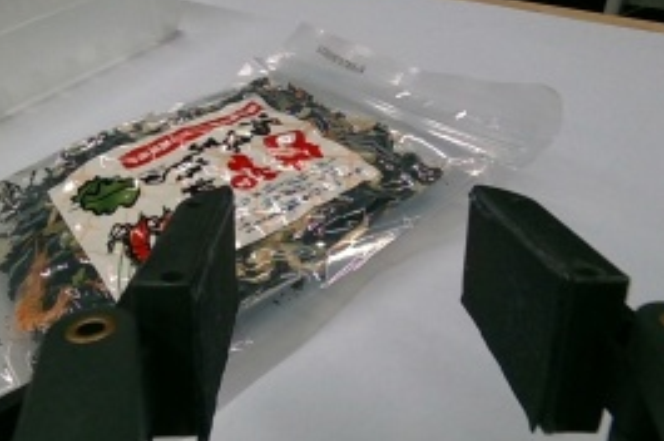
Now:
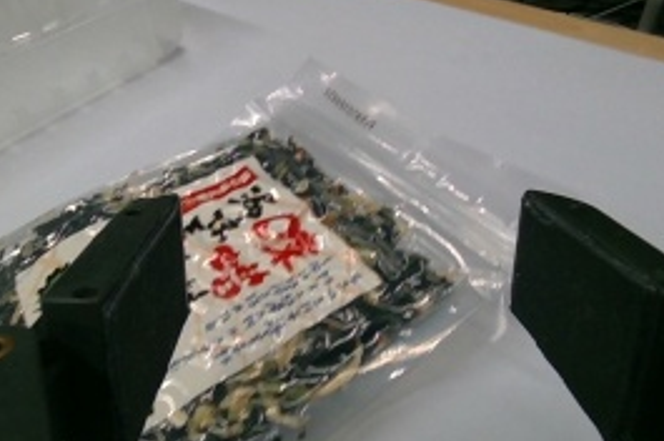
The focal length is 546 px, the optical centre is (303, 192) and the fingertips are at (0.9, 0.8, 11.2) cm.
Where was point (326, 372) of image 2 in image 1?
[338, 232]
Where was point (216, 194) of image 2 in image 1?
[228, 121]
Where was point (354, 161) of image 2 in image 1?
[348, 95]
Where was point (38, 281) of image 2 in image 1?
[71, 191]
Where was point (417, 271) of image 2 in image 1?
[411, 164]
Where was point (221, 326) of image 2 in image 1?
[243, 208]
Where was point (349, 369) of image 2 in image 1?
[358, 229]
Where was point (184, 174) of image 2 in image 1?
[197, 110]
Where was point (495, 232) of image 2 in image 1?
[478, 132]
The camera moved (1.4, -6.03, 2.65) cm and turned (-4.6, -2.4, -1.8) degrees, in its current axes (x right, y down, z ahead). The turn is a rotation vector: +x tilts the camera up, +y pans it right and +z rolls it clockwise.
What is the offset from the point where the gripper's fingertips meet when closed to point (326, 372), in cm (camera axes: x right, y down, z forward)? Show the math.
Match in image 1: (338, 232)
Lens distortion: small
With the camera's turn undone = (338, 232) rotated by (4.6, 2.4, 1.8) degrees = (360, 190)
Disparity in y = 190 − 372 = -182 px
Pixels from centre = 190 − 192 = -2 px
Depth = (focal length × move down − pixels from centre × move ahead) / disparity = (546 × (-6.03) − (-2) × 2.65) / (-182) = (-3292.38 − (-5.3)) / (-182) = -3287.08 / (-182) = 18.1 cm
Right of the camera = (x − centre x) × depth / focal length = (326 − 303) × 18.1 / 546 = 0.8 cm
Down from the camera = (y − centre y) × depth / focal length = (372 − 192) × 18.1 / 546 = 6.0 cm
Offset = (right, down, depth) − fingertips = (0.8, 6.0, 18.1) − (0.9, 0.8, 11.2) = (-0.1, 5.2, 6.9) cm
Between the fingers? no
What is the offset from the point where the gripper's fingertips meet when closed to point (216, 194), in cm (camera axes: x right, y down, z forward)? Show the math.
Match in image 1: (228, 121)
Lens distortion: small
With the camera's turn undone = (228, 121) rotated by (4.6, 2.4, 1.8) degrees = (253, 74)
Disparity in y = 74 − 194 = -120 px
Pixels from centre = 74 − 192 = -118 px
Depth = (focal length × move down − pixels from centre × move ahead) / disparity = (546 × (-6.03) − (-118) × 2.65) / (-120) = (-3292.38 − (-312.7)) / (-120) = -2979.68 / (-120) = 24.8 cm
Right of the camera = (x − centre x) × depth / focal length = (216 − 303) × 24.8 / 546 = -4.0 cm
Down from the camera = (y − centre y) × depth / focal length = (194 − 192) × 24.8 / 546 = 0.1 cm
Offset = (right, down, depth) − fingertips = (-4.0, 0.1, 24.8) − (0.9, 0.8, 11.2) = (-4.9, -0.7, 13.6) cm
Between the fingers? no
